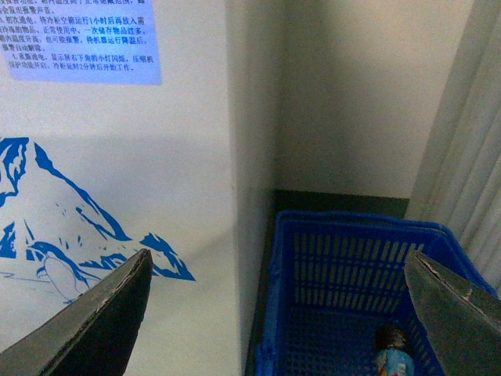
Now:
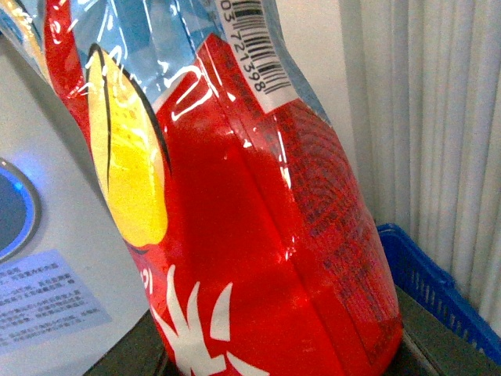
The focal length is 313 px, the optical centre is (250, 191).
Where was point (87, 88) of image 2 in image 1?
out of view
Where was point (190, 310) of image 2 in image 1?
moved
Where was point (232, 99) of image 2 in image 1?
out of view
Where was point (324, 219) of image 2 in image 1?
moved
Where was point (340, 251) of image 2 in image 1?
moved
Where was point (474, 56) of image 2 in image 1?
out of view
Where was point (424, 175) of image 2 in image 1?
out of view
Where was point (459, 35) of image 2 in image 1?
out of view
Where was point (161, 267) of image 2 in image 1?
out of view
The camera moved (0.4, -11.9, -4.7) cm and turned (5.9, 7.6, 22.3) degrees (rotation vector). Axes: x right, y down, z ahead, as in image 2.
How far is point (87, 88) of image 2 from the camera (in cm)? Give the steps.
Match in image 1: out of view, so can't triangulate
Depth ≈ 6.4 cm
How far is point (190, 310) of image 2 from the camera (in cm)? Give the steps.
Match in image 1: it moved, so can't triangulate
Depth ≈ 6.3 cm
